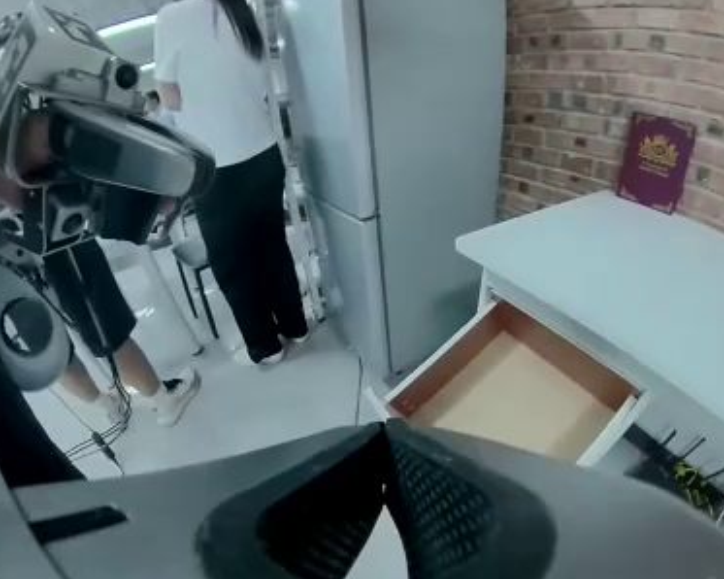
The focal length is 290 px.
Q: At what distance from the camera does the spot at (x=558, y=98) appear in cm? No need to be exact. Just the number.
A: 64
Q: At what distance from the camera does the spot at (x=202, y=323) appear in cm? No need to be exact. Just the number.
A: 152
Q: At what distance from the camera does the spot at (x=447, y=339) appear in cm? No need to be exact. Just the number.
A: 118
